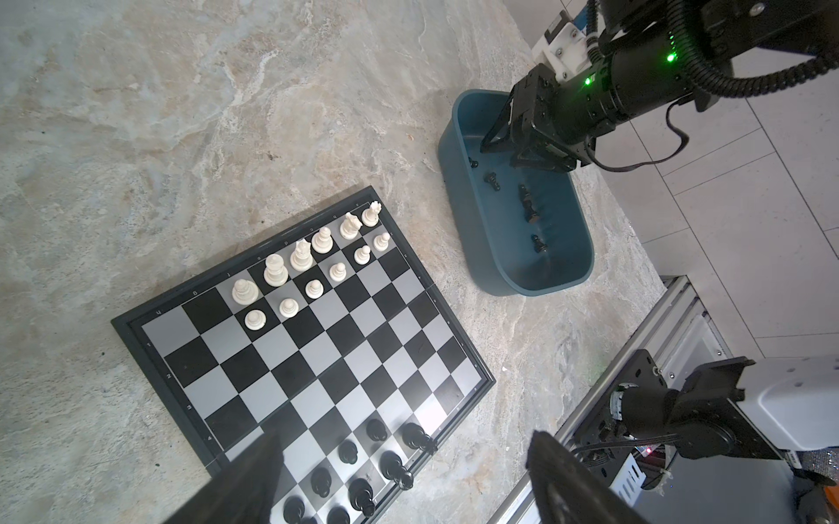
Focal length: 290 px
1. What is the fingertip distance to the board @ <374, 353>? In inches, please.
7.7
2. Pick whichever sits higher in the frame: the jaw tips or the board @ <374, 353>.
the board @ <374, 353>
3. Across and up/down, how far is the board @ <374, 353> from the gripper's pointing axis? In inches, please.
1.1 left and 4.0 down
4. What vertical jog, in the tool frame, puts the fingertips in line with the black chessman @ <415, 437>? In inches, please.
6.5 down
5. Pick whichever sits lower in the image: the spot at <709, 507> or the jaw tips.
the spot at <709, 507>
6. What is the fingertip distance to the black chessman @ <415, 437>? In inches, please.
8.2
